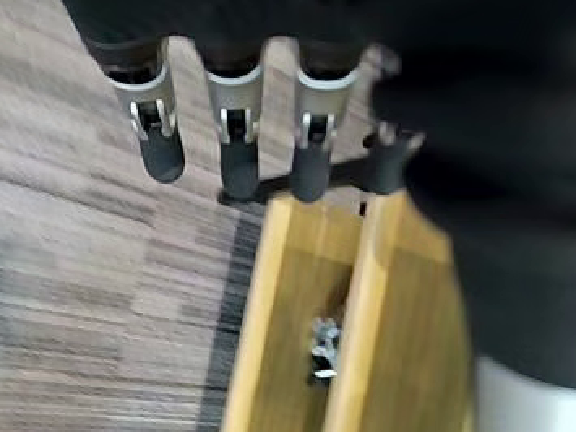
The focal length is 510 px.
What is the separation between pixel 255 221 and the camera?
74.1 centimetres

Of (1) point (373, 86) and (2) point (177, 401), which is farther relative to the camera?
(2) point (177, 401)

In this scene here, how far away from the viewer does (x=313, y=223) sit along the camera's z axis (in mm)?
673

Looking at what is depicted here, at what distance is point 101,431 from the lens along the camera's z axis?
1.983ft

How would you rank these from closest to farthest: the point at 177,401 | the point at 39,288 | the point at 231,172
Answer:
the point at 231,172 → the point at 39,288 → the point at 177,401

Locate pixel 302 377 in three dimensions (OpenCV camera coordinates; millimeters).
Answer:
(19, 215, 647)

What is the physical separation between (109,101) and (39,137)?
0.092 meters

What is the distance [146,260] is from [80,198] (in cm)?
10.7

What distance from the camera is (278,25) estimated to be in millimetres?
88

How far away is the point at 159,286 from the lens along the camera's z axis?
0.657m

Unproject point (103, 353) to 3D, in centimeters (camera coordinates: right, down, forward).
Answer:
(-22.7, 16.9, 61.2)

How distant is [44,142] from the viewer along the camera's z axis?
0.592 meters

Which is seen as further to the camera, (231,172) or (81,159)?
(81,159)

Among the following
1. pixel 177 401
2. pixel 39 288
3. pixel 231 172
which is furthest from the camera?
pixel 177 401

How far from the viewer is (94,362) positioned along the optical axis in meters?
0.607

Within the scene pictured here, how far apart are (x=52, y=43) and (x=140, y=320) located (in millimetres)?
337

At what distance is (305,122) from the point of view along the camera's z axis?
0.495ft

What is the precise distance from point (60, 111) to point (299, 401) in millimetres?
456

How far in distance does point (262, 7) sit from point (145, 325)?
24.16 inches

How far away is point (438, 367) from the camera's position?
54.9 cm

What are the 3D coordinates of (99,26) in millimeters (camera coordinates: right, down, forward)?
(-33, -33, 94)

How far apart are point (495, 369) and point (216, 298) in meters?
0.652
